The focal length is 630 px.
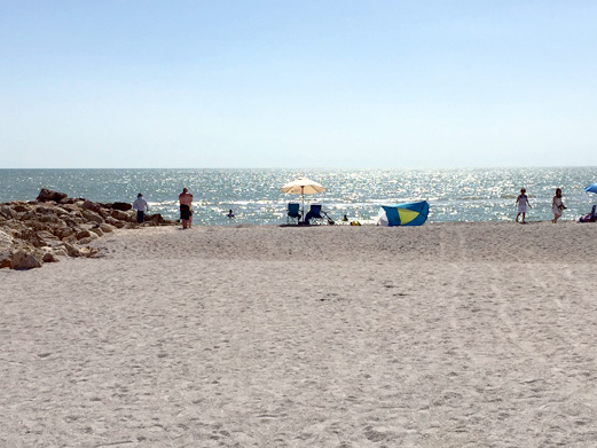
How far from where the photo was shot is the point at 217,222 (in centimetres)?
4833

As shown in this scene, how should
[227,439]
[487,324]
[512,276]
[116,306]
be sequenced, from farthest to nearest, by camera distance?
1. [512,276]
2. [116,306]
3. [487,324]
4. [227,439]

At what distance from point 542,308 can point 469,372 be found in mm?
3497

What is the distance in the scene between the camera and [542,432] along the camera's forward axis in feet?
16.0

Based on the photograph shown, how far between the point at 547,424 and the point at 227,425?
103 inches

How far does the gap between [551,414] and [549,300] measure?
5.07m

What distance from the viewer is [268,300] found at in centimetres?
1031

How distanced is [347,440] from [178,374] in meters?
2.40

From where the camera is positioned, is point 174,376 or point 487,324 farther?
point 487,324

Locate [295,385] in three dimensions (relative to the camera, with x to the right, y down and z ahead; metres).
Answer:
(-0.03, 1.59, 6.21)

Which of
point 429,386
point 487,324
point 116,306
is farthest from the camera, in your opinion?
point 116,306

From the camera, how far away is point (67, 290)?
11188 millimetres

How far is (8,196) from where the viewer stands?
265 feet

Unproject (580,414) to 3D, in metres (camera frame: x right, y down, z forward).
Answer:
(2.37, 1.60, 5.19)

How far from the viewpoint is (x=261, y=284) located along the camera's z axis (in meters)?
11.7

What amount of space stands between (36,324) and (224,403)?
4.23 meters

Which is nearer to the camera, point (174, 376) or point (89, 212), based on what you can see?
point (174, 376)

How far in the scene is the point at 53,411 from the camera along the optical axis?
18.5 ft

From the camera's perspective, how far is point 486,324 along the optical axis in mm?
8461

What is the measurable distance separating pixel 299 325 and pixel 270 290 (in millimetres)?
2605

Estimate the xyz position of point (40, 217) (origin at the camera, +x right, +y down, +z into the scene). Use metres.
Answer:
(-7.83, -0.21, 19.50)

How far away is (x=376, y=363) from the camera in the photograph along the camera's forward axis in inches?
271

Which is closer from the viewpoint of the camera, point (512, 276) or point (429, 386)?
point (429, 386)
